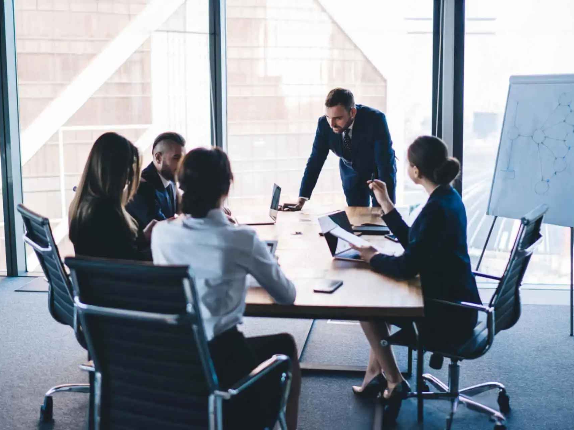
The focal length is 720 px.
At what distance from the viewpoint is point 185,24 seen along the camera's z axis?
18.2 feet

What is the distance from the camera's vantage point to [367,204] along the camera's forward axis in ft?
15.1

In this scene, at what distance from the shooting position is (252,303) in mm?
2313

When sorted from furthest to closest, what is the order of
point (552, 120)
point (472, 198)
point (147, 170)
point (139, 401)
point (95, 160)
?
point (472, 198) > point (552, 120) > point (147, 170) > point (95, 160) > point (139, 401)

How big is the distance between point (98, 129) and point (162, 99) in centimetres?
55

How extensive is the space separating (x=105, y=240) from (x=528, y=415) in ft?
6.33

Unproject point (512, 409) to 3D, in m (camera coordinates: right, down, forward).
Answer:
(0.99, 0.86, 3.16)

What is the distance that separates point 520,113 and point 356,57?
4.66ft

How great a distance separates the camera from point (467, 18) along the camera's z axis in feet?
16.7

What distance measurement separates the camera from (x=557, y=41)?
4996 millimetres

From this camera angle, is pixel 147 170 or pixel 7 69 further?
pixel 7 69

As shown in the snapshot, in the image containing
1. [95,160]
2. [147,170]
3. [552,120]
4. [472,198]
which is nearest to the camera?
[95,160]

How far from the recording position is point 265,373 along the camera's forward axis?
2.05 metres

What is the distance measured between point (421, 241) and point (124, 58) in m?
3.66

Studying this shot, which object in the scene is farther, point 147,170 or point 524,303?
point 524,303

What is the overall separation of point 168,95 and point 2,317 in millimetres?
2107

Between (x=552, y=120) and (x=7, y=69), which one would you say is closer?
(x=552, y=120)

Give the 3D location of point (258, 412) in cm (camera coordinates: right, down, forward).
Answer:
(-8, 56, 203)

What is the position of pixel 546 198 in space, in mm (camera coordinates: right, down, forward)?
(1551, -99, 4293)

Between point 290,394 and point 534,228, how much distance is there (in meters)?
1.15

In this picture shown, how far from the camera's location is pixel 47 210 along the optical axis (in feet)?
18.8

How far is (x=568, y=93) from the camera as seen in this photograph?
4261 mm

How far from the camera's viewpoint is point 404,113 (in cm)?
537
